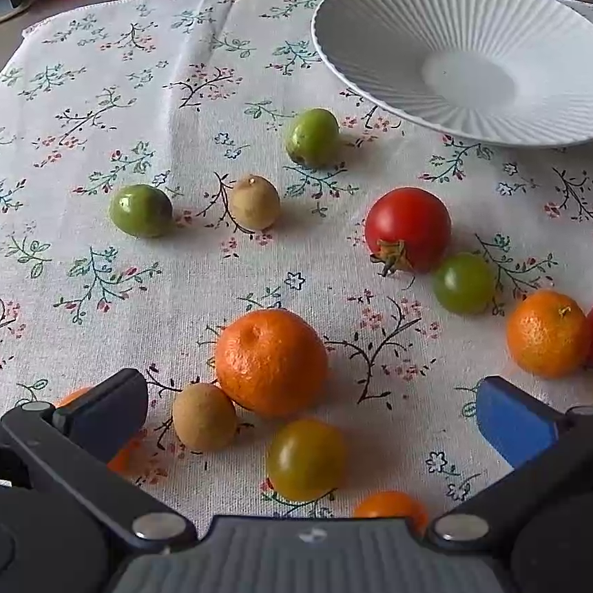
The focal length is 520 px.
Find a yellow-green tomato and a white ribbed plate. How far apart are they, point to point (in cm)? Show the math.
Yellow-green tomato: at (306, 461), depth ≈ 16.9 cm
White ribbed plate: at (463, 53), depth ≈ 33.2 cm
Offset across the image ≈ 24.2 cm
Depth offset = 33.2 - 16.9 = 16.3 cm
Total distance = sqrt(offset across the image^2 + depth offset^2) = sqrt(24.2^2 + 16.3^2) = 29.2 cm
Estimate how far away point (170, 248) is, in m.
0.25
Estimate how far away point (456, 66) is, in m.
0.32
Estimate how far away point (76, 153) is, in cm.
29.6
